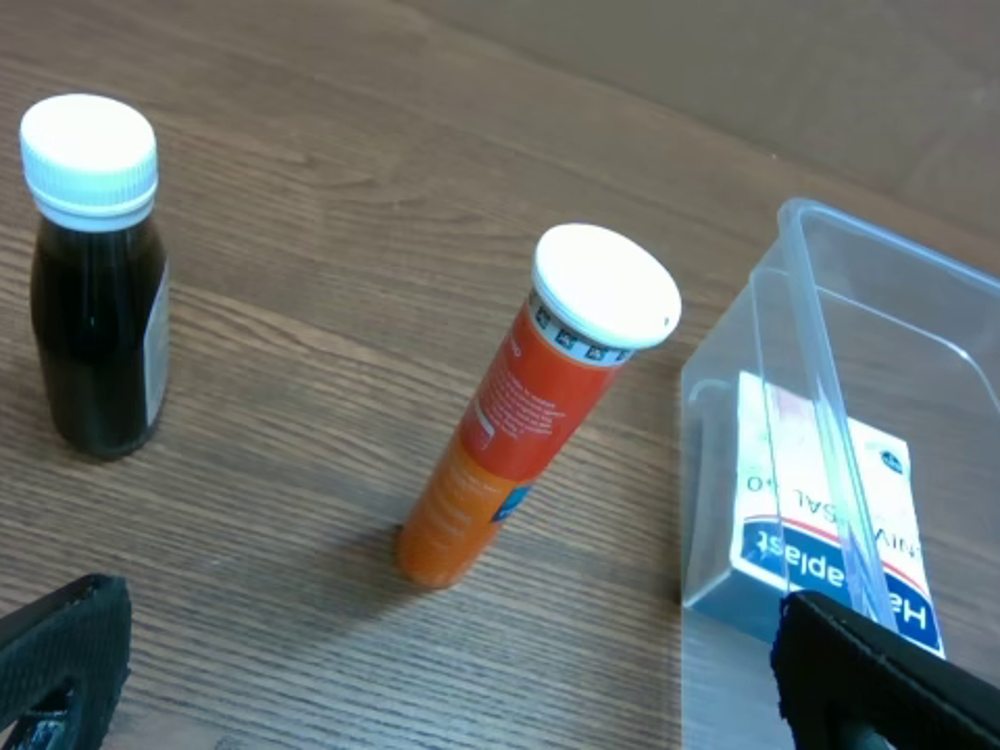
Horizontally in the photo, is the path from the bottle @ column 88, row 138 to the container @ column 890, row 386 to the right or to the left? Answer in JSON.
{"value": "right"}
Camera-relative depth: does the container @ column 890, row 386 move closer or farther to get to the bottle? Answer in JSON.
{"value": "closer"}
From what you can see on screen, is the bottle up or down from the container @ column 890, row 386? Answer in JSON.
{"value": "up"}
